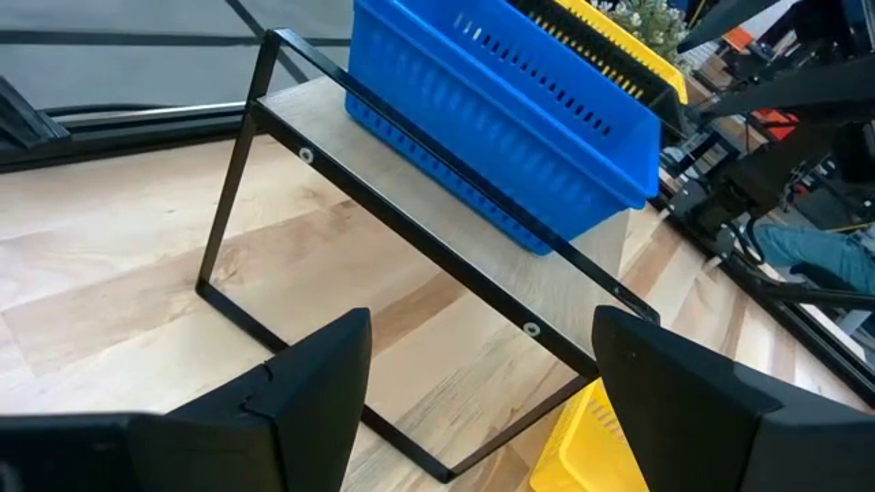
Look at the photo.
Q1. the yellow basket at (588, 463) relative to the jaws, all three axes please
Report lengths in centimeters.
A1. 10.3 to the right, 21.7 down and 16.8 forward

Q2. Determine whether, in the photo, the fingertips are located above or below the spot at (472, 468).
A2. above

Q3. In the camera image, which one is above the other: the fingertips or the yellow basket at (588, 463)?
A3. the fingertips

